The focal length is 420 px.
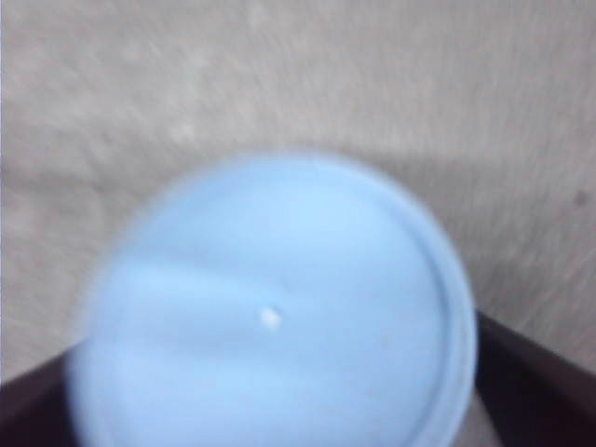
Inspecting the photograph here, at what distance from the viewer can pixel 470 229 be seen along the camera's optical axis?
0.175 meters

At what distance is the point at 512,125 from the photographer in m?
0.194

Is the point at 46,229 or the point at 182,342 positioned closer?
the point at 182,342

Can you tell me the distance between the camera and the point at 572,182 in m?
0.179

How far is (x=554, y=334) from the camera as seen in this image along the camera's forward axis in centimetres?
15.5

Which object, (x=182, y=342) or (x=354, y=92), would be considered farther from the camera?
(x=354, y=92)

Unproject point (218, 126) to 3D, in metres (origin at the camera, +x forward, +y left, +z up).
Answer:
(0.214, 0.045, 0.049)

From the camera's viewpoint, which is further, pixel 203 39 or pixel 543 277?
pixel 203 39

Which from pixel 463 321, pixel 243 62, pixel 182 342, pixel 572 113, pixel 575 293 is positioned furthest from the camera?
pixel 243 62

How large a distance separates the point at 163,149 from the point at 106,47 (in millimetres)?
89

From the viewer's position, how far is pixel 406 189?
186 millimetres

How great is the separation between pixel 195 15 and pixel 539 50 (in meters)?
0.191

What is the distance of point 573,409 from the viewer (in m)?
0.073

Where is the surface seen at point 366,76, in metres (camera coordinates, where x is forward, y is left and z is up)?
(0.216, -0.031, 0.075)

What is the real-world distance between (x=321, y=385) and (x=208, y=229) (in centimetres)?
2.9

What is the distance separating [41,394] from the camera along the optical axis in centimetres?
7.7

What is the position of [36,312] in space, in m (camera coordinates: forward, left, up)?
(0.182, 0.116, -0.039)

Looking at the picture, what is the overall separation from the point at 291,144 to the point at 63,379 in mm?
144

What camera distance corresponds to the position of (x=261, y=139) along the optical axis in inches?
8.17

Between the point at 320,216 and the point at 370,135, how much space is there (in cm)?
14.6

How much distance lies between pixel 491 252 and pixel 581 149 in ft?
0.215

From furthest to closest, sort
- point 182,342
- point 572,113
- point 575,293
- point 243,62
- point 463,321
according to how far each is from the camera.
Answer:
point 243,62 > point 572,113 > point 575,293 > point 463,321 > point 182,342

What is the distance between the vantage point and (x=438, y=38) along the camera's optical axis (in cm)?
22.2
